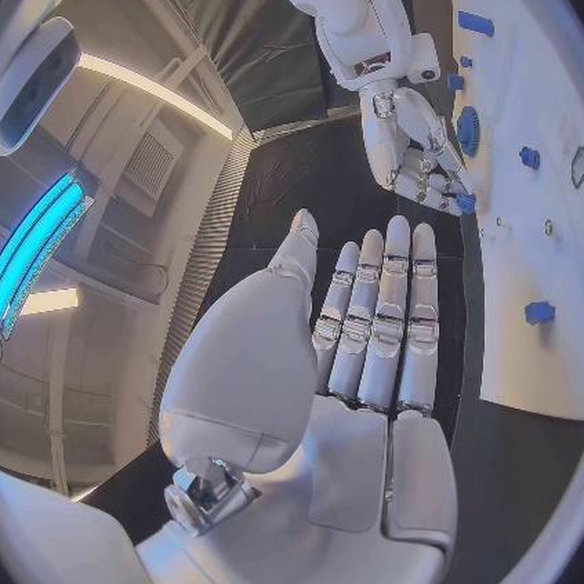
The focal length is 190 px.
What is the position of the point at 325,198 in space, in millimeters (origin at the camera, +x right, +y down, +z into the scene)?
(165, -372, 873)

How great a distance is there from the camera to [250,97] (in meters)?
1.010

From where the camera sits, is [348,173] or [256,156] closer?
[348,173]

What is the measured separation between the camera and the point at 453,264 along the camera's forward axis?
0.559m

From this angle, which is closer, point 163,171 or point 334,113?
point 334,113

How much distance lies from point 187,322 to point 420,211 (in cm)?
149.6

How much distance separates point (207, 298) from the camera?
1138 millimetres

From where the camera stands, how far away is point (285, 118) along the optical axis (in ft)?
3.527

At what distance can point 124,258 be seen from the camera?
1.485 m

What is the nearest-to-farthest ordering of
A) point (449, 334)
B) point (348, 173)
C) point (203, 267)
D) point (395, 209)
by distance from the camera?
point (449, 334) → point (395, 209) → point (348, 173) → point (203, 267)

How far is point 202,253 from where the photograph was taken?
1.339m

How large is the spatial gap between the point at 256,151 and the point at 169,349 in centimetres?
143.9

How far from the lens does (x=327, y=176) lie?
0.894 m

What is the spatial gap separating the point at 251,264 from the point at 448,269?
0.927 meters

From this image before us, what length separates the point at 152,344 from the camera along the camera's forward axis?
1587 millimetres

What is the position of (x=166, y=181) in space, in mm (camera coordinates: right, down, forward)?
(-1466, -1021, 1743)

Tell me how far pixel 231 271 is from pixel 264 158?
0.684 m

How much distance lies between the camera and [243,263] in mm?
1043

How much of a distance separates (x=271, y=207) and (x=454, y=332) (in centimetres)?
100.8

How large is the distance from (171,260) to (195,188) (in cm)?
71.2

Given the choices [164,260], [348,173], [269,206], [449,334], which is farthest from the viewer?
[164,260]

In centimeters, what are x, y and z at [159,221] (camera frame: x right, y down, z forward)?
(-147.5, -61.7, 171.7)

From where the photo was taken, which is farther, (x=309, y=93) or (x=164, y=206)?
(x=164, y=206)
